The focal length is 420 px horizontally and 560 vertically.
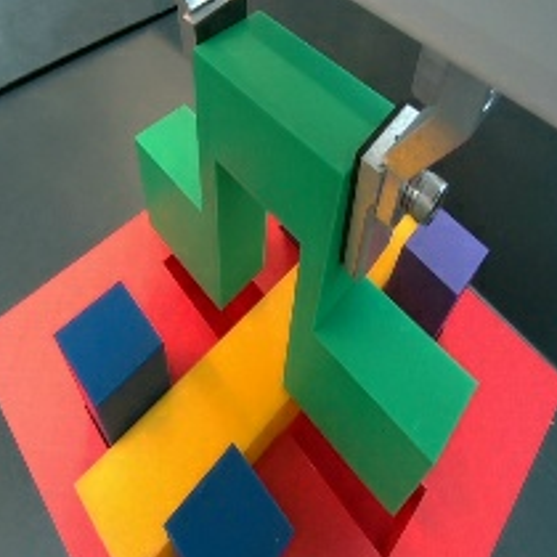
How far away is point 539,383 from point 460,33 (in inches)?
8.50

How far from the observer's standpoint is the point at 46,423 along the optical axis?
19.2 cm

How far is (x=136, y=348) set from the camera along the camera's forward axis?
0.510 feet

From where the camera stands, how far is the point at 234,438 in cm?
17.2

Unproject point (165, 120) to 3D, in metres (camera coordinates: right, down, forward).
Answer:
(-0.053, -0.056, 0.193)

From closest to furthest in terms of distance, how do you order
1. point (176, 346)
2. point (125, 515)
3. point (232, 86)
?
point (232, 86)
point (125, 515)
point (176, 346)

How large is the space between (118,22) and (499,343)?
413 mm

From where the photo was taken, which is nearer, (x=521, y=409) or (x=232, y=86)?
(x=232, y=86)

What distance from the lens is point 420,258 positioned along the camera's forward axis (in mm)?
192

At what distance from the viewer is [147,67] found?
1.333 feet

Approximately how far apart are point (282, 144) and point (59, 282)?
0.170 meters

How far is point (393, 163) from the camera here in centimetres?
10.0

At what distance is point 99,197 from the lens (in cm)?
32.7

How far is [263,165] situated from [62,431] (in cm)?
14.3

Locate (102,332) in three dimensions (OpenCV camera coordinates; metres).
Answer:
(-0.068, 0.016, 0.157)

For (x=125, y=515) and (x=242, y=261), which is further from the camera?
(x=242, y=261)

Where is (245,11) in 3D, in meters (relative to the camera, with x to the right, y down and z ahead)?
(-0.011, -0.067, 0.136)

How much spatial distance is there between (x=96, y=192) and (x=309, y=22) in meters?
0.213

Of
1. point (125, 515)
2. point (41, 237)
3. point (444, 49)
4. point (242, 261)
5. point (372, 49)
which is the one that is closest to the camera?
point (444, 49)

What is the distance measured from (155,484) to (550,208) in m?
0.272

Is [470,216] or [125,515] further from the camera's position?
[470,216]

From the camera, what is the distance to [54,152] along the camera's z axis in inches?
13.50

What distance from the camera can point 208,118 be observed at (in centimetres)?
13.6
